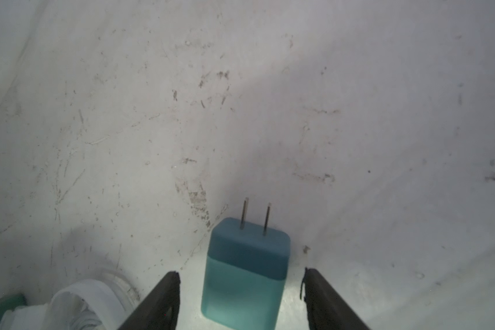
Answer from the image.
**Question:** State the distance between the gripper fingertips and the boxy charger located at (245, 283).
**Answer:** 0.003m

